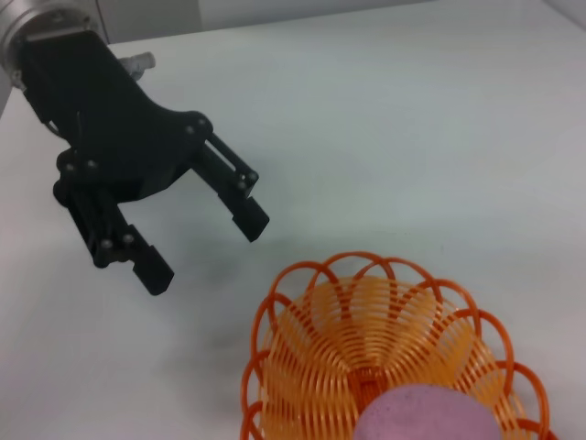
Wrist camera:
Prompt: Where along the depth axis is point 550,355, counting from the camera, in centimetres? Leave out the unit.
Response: 30.0

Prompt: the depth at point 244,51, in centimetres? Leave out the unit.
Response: 61.1

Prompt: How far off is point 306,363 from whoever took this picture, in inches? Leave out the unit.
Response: 11.1

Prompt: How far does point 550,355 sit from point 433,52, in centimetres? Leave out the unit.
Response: 37.2

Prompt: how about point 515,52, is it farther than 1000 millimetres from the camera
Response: Nope.

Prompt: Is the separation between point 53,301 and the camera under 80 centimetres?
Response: Yep.

